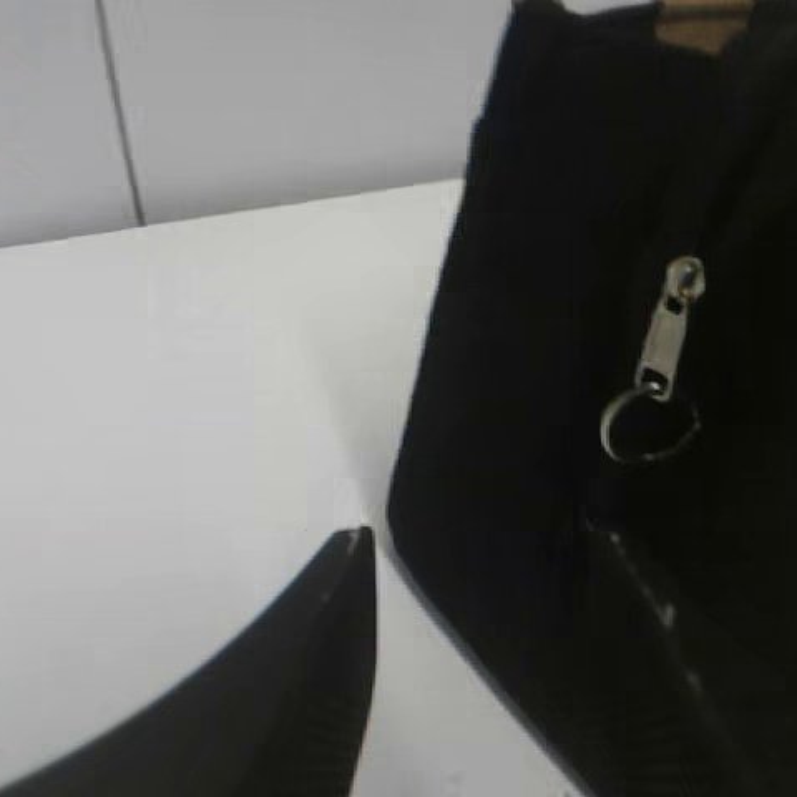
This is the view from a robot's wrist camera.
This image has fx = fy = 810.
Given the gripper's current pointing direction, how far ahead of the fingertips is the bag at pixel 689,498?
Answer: Roughly 5.7 centimeters.
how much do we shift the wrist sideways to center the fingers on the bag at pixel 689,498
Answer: Roughly 4.5 centimeters to the right for the bag at pixel 689,498.
